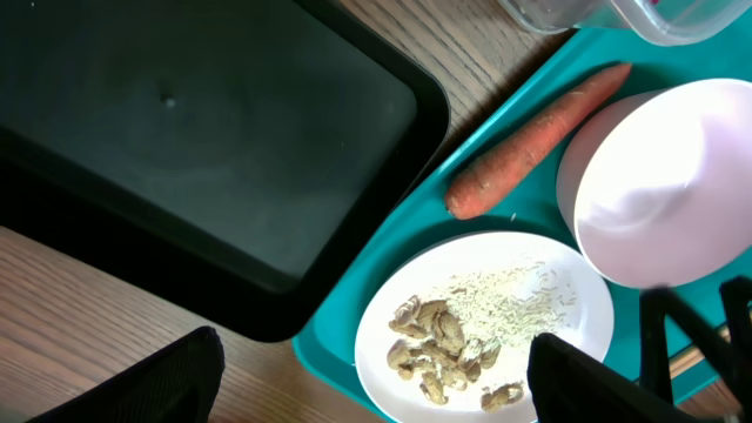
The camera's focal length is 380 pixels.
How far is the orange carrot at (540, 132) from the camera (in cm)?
21.5
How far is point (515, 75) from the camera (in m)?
0.23
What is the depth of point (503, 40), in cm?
21.7
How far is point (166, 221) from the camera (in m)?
0.24
